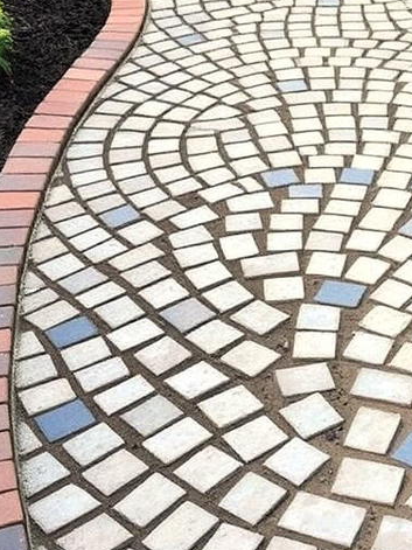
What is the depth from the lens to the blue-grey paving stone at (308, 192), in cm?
411.7
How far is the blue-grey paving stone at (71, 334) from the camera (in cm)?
333.6
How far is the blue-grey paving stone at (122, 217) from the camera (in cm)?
397.1
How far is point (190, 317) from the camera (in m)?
3.400
